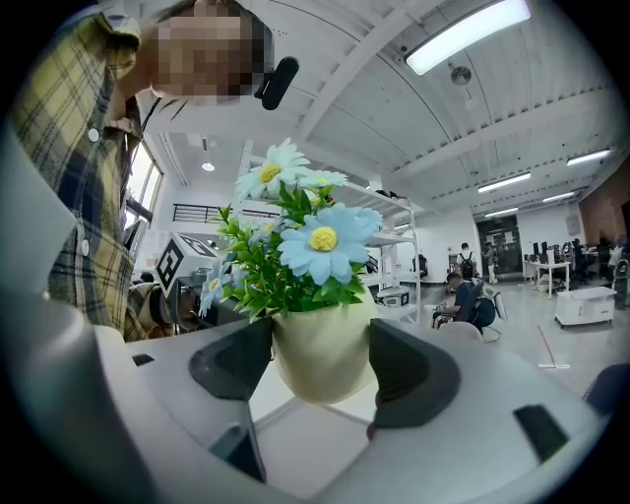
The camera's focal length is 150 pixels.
Q: Of point column 305, row 127 and point column 340, row 169, which has the smaller depth? Tell me briefly.
A: I'd say point column 305, row 127.
Q: Hey, which is nearer the camera, point column 335, row 169 or point column 318, row 315? Tell me briefly.
A: That's point column 318, row 315.
Q: what depth is point column 325, row 350 at
Tell me briefly.
A: The camera is 76 mm from point column 325, row 350.
Q: Which is nearer to us in this shot, point column 311, row 131 or point column 318, row 357? Tell me briefly.
A: Pretty sure it's point column 318, row 357.
Q: distance point column 318, row 315 and point column 305, row 127
Tell me briefly.
A: My estimate is 1313 mm.
